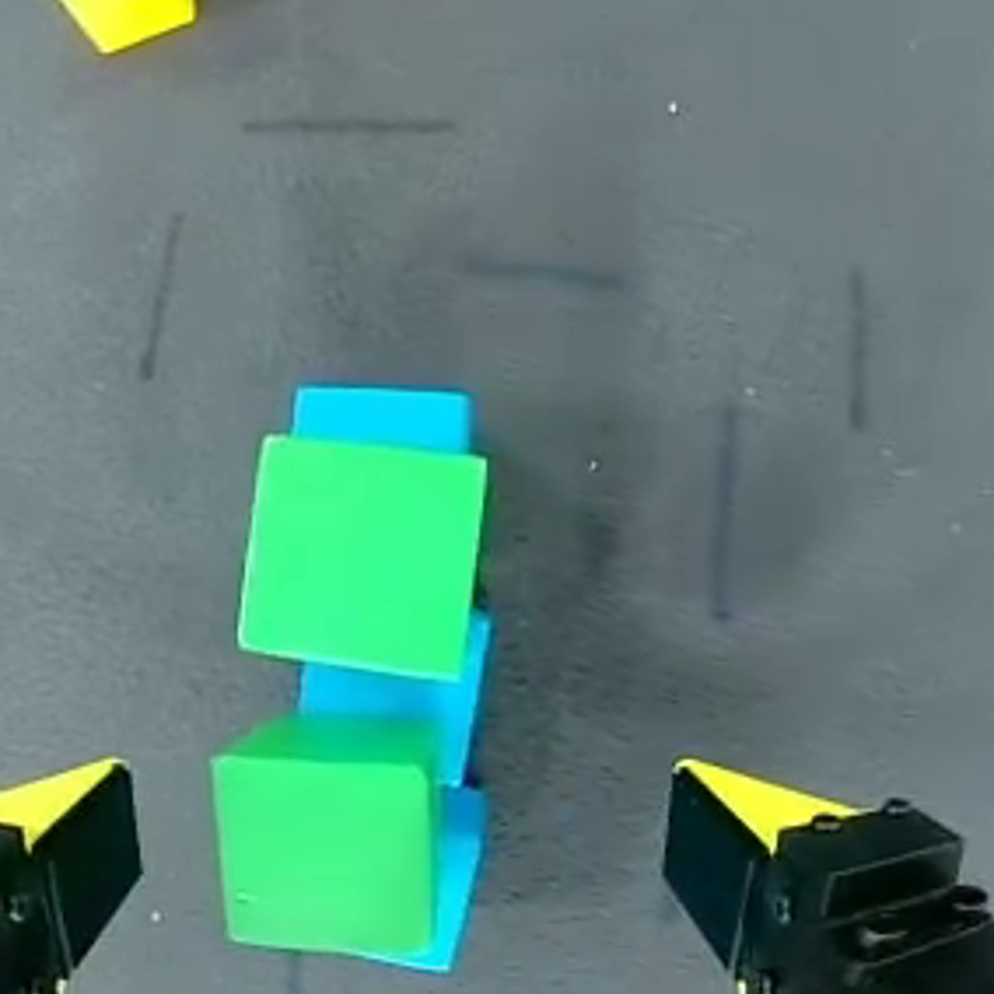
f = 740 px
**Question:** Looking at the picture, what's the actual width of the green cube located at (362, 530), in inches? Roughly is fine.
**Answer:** 1 in

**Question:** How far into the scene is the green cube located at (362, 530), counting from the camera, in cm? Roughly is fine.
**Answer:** 9 cm

